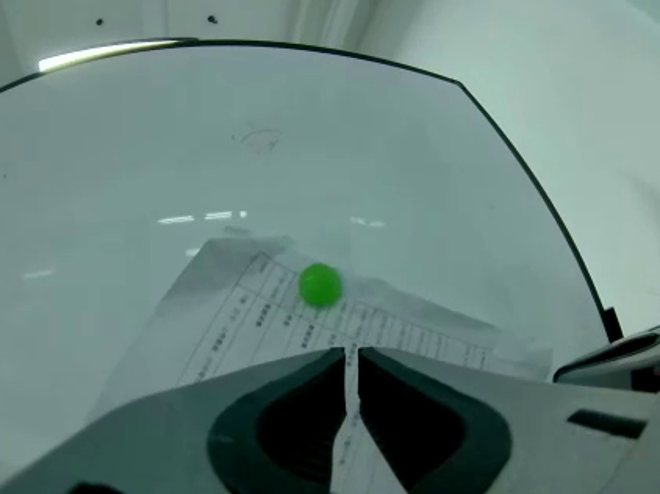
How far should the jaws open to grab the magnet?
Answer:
3.0 cm.
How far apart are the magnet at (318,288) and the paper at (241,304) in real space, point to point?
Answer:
5.3 cm.
